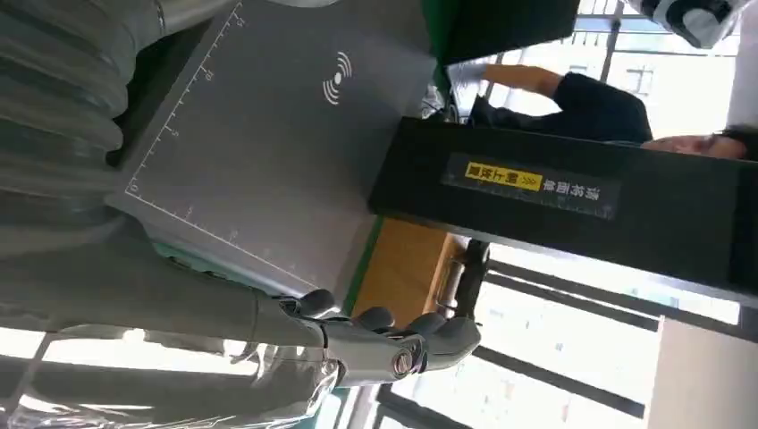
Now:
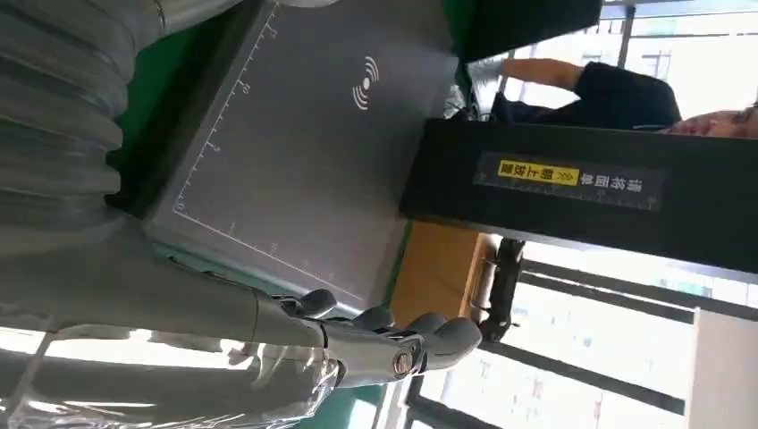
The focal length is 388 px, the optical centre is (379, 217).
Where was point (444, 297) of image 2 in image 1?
[410, 294]
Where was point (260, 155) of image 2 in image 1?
[222, 142]
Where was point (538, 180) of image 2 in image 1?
[503, 184]
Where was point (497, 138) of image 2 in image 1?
[467, 140]
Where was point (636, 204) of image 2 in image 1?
[593, 211]
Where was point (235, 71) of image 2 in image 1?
[198, 57]
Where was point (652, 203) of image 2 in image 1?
[607, 211]
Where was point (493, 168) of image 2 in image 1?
[461, 169]
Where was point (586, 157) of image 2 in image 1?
[551, 164]
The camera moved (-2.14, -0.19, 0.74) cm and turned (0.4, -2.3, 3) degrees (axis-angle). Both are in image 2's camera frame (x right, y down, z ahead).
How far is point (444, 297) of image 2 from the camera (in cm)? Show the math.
Same point in image 1: (410, 294)
Lens distortion: small
With the camera's turn undone = (410, 294) rotated by (-0.4, 2.3, -3) degrees = (430, 295)
Shift in x = 430 - 444 = -14 px
Pixels from centre = 430 - 379 = 51 px
Depth = (focal length * move right - pixels from centre * move ahead) / shift = (388 * (-2.14) - 51 * 0.74) / (-14) = (-830.32 - 37.74) / (-14) = -868.06 / (-14) = 62.0 cm
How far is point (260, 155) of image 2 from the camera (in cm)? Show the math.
Same point in image 1: (222, 142)
Lens distortion: small
With the camera's turn undone = (222, 142) rotated by (-0.4, 2.3, -3) degrees = (236, 154)
Shift in x = 236 - 260 = -24 px
Pixels from centre = 236 - 379 = -143 px
Depth = (focal length * move right - pixels from centre * move ahead) / shift = (388 * (-2.14) - (-143) * 0.74) / (-24) = (-830.32 - (-105.82)) / (-24) = -724.5 / (-24) = 30.2 cm
